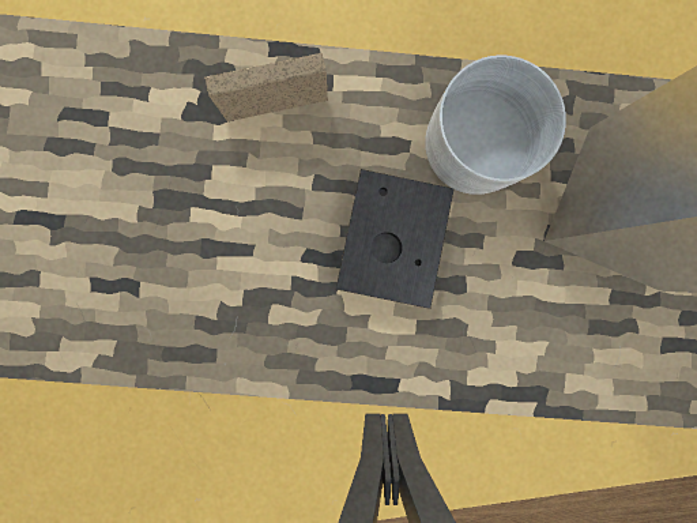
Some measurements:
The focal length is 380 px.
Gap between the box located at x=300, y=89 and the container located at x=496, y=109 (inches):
3
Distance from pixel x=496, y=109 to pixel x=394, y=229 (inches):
5
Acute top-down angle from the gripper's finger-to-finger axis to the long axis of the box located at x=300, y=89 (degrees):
12
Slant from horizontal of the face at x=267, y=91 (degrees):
90
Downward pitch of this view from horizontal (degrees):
87
